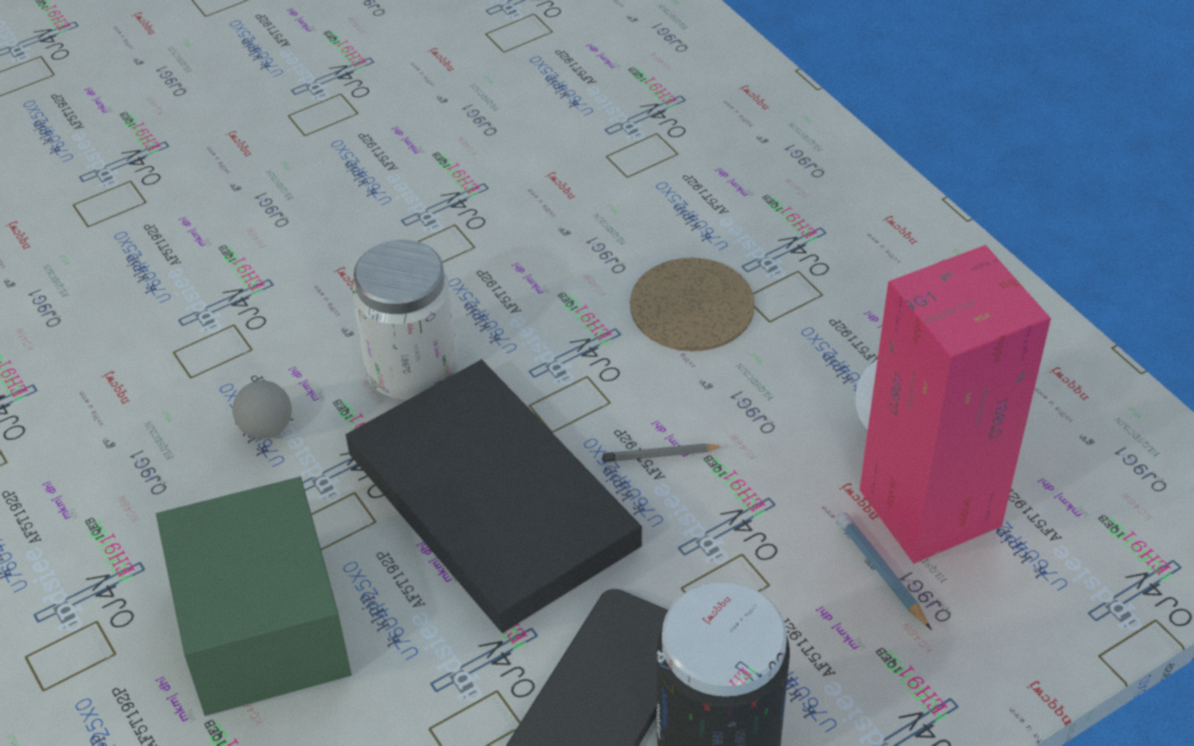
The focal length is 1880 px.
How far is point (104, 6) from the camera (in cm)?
172.7
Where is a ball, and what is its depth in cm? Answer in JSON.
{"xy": [261, 409], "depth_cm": 135.0}
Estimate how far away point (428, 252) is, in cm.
135.3
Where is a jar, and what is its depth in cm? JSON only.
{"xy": [404, 318], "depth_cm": 133.4}
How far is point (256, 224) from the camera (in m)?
1.53
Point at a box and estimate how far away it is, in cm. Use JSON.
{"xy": [951, 400], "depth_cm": 116.8}
